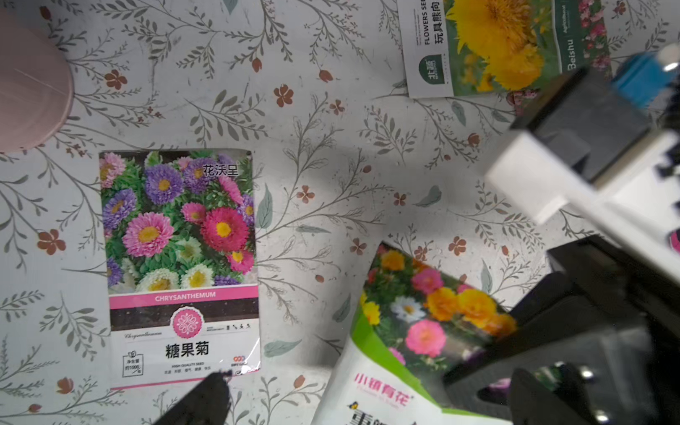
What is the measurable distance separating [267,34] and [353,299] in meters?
0.223

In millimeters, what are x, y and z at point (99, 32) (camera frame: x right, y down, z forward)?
(-186, -131, 242)

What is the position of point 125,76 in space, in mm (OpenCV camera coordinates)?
(-168, -100, 242)

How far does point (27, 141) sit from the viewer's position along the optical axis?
227mm

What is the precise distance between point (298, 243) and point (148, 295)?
0.406ft

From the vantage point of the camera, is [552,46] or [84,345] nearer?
[84,345]

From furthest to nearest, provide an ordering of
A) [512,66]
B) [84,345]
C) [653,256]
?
[512,66] > [84,345] > [653,256]

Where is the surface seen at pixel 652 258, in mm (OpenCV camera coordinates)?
(116, 16, 95)

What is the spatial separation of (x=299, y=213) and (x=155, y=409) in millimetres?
189

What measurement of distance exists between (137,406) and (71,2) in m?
0.300

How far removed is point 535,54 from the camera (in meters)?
0.263

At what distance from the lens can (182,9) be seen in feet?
0.807

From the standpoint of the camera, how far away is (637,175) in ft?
0.289

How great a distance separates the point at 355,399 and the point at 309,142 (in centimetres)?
18.4

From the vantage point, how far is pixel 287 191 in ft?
0.805

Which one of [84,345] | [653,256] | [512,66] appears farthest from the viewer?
[512,66]

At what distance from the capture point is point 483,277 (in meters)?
0.254

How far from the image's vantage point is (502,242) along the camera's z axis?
257 millimetres

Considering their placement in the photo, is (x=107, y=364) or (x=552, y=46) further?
(x=552, y=46)

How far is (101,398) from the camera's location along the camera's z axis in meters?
0.233

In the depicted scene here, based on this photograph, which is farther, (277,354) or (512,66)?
(512,66)

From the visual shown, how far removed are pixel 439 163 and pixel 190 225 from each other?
219 millimetres

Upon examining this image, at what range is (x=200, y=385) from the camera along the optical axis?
0.088 meters
